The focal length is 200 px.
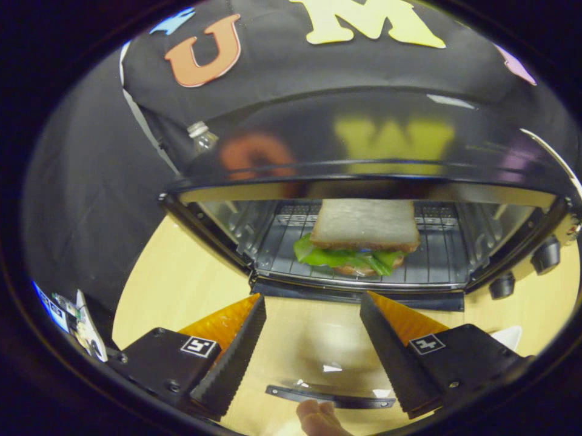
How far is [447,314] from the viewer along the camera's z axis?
147mm

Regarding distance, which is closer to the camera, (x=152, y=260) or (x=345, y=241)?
(x=345, y=241)

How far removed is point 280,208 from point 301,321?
0.180 m

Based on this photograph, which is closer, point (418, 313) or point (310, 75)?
point (418, 313)

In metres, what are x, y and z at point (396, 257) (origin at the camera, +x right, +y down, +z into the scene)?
(0.107, 0.045, 0.175)

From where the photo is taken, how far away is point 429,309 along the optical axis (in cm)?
14.7

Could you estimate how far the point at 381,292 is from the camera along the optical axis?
0.173 m

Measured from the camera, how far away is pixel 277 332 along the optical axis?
22.6cm

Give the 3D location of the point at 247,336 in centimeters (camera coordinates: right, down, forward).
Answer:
(-2.6, 7.7, 9.0)

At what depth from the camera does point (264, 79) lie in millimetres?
355

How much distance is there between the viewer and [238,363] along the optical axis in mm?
69

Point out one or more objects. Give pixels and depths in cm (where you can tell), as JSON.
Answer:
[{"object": "lowered door", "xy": [333, 351], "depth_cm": 17.8}, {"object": "oven", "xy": [375, 139]}, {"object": "wire rack", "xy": [436, 257]}, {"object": "sandwich", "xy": [362, 237], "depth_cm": 18.8}]

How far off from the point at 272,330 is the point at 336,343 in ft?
0.305

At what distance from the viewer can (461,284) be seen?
0.137 m

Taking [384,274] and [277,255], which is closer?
[384,274]

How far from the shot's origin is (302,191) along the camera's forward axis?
0.292ft

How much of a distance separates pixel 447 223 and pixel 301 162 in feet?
0.676
